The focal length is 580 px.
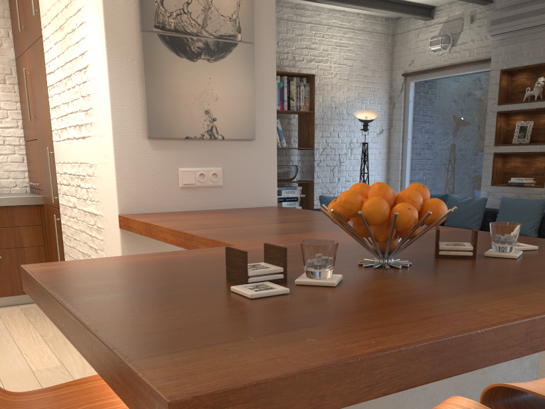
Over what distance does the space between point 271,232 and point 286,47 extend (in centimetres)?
555

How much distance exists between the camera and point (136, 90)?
10.4ft

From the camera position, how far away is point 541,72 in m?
6.44

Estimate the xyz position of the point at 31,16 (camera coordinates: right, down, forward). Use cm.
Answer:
(-176, -135, 460)

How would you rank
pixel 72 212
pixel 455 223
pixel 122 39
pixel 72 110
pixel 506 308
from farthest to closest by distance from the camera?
pixel 455 223, pixel 72 212, pixel 72 110, pixel 122 39, pixel 506 308

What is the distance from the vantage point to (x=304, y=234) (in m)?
2.25

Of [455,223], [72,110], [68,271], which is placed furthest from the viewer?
[455,223]

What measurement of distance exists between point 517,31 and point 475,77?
1.01 m

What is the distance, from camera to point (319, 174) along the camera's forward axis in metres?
7.90

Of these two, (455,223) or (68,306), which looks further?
(455,223)

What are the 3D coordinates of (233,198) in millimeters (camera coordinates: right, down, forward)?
(-228, -29, 3506)

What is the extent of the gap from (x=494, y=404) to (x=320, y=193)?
657cm

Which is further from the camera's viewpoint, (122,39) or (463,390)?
(122,39)

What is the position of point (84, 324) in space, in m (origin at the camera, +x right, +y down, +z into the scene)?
(-0.33, 0.21, 1.02)

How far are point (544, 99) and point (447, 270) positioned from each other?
17.8 ft

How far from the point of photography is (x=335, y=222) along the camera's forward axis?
156 cm

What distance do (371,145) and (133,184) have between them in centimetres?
559

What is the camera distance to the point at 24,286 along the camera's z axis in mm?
1608

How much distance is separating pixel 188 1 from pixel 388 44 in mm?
5561

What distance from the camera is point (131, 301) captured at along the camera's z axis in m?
1.19

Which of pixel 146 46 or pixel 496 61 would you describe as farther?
pixel 496 61

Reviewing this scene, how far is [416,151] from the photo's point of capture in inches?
321

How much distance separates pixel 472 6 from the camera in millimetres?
7225
